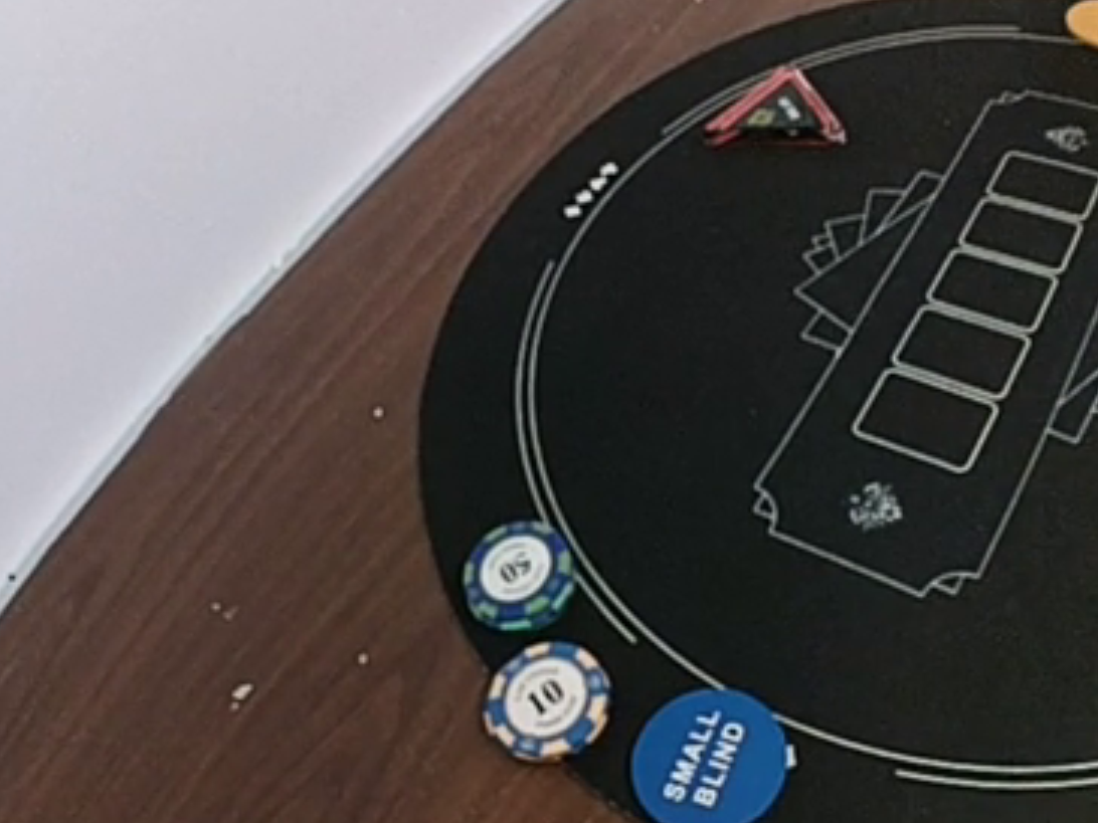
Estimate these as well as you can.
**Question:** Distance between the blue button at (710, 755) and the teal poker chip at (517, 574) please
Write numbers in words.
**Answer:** Ten centimetres

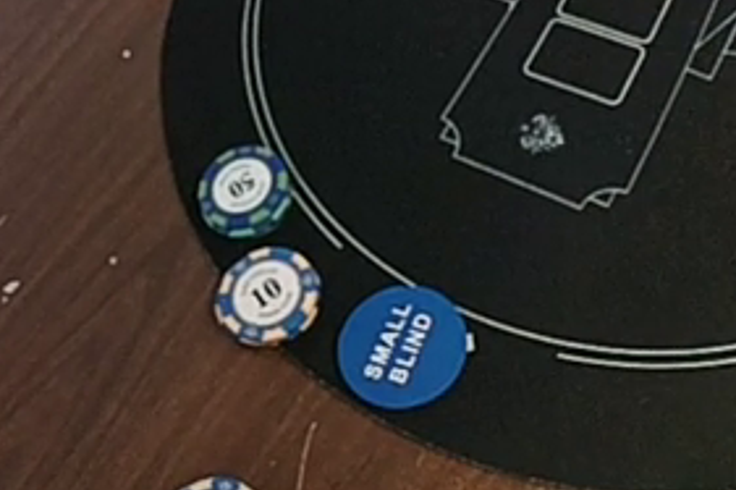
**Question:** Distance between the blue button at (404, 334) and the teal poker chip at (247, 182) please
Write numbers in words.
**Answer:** Ten centimetres

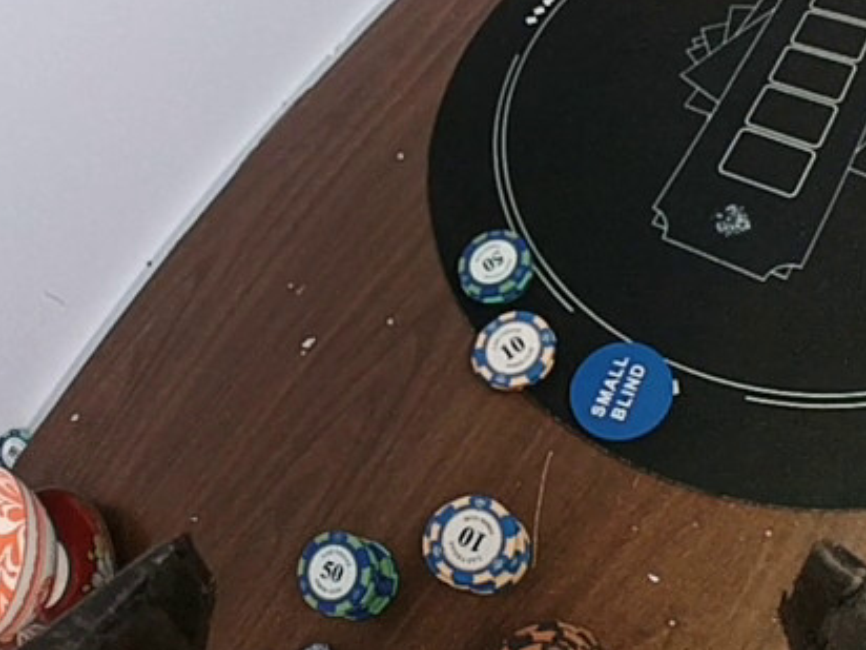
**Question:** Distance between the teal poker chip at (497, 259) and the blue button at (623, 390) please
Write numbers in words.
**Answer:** Ten centimetres

